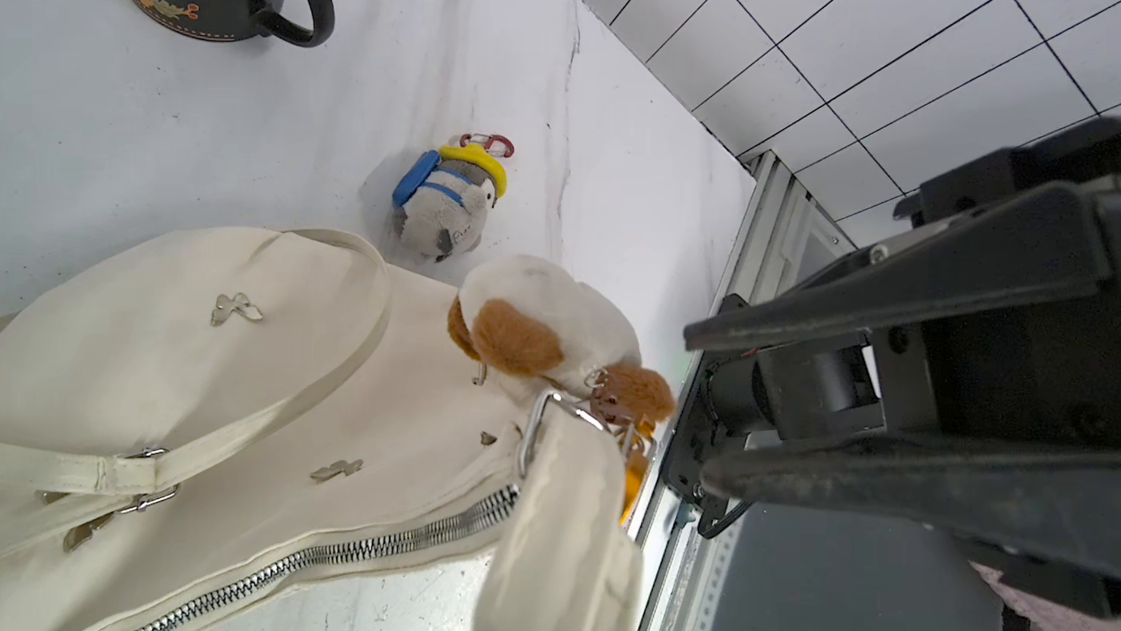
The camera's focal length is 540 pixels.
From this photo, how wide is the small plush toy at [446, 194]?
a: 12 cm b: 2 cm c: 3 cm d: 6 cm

d

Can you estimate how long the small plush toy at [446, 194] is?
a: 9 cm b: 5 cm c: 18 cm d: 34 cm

a

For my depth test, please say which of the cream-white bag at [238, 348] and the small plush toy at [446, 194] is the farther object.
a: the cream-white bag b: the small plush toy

b

